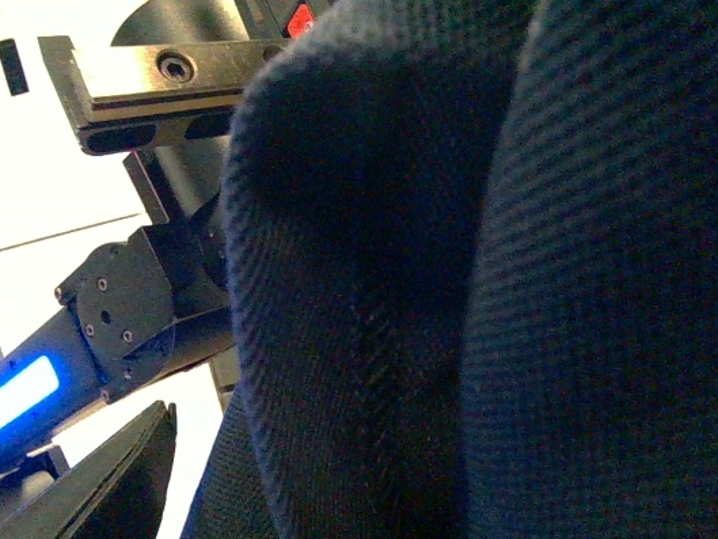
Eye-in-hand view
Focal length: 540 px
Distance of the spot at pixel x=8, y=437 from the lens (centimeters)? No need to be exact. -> 26 centimeters
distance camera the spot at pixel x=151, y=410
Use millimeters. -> 92 millimeters
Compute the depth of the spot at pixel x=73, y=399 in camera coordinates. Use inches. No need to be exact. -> 9 inches
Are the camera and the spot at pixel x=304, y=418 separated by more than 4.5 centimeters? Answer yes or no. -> yes
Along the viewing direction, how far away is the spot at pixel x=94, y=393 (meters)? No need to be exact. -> 0.22 meters
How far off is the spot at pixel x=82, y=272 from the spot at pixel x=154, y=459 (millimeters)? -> 137 millimeters
